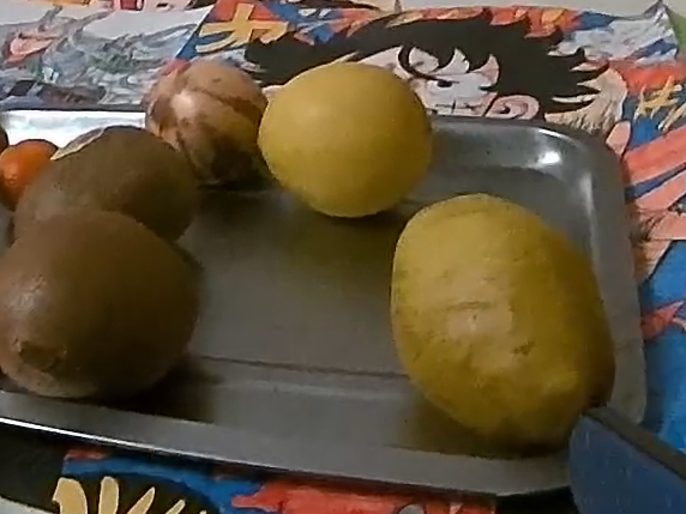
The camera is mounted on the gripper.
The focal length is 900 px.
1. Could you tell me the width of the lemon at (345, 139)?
2.3 inches
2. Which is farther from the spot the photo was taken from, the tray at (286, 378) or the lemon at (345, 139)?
the lemon
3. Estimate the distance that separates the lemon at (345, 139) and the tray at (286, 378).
3.6 inches
